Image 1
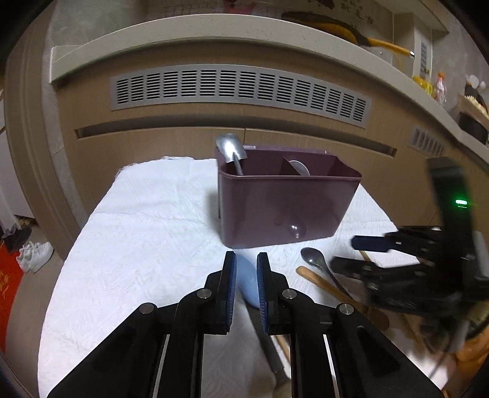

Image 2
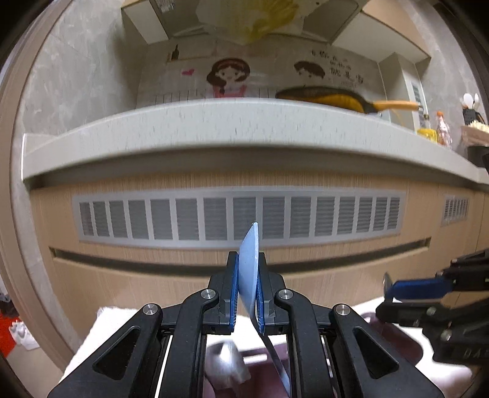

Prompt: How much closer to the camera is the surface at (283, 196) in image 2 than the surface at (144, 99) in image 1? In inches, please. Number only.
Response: 2.4

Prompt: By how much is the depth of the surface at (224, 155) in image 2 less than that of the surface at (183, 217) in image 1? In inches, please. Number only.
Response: 1.8

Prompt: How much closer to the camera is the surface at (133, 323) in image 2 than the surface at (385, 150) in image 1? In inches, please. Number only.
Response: 13.8

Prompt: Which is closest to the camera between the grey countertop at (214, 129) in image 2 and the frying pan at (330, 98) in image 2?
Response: grey countertop

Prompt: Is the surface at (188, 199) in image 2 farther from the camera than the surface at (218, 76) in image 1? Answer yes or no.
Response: No.

